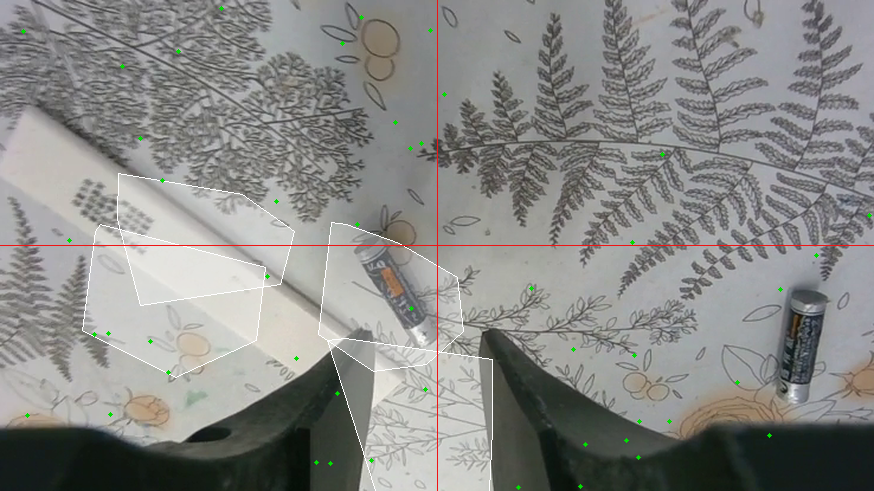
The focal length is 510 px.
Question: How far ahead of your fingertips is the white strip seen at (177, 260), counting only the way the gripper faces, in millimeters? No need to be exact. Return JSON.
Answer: {"value_mm": 35}

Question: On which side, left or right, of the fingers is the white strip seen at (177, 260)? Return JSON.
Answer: {"value": "left"}

